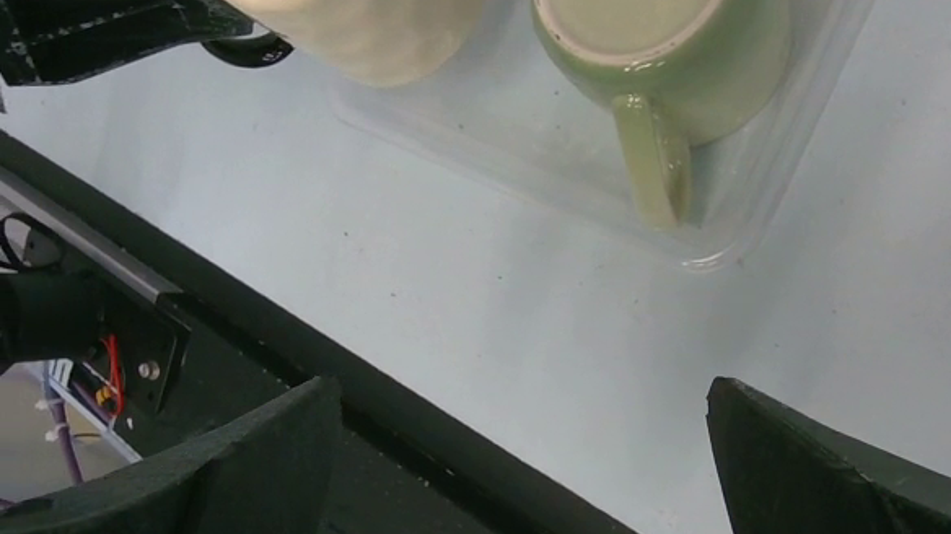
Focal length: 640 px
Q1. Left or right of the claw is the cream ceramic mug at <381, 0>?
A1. Left.

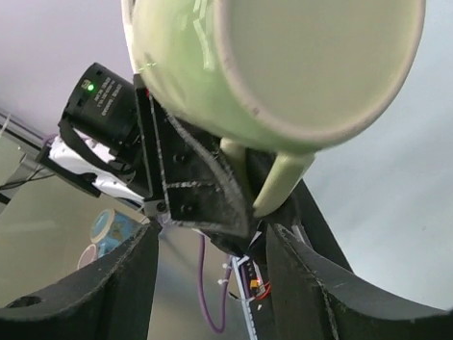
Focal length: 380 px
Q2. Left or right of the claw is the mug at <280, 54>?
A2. Right.

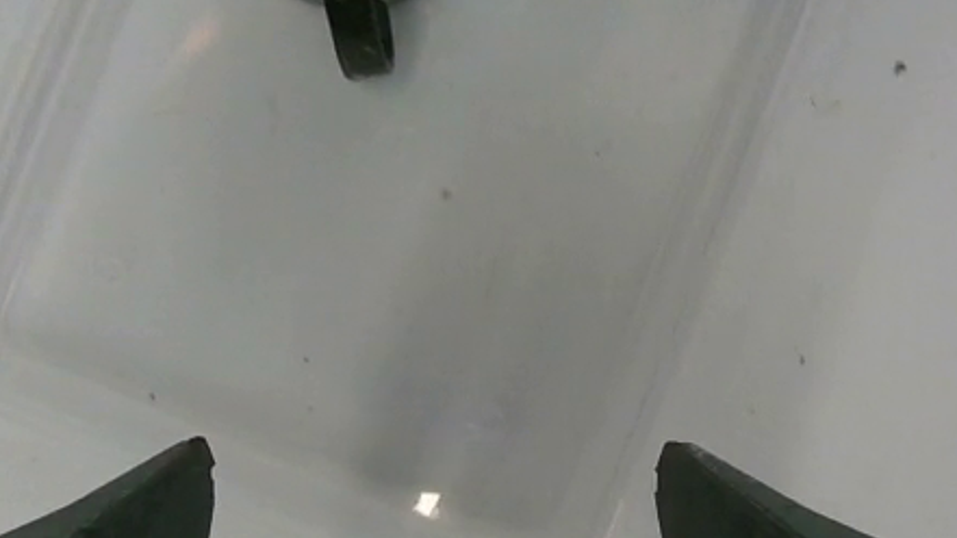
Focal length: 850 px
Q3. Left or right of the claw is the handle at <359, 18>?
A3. Left.

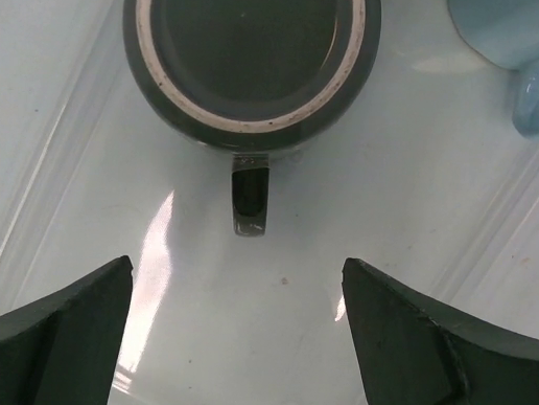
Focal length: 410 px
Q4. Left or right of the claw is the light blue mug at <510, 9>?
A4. Right.

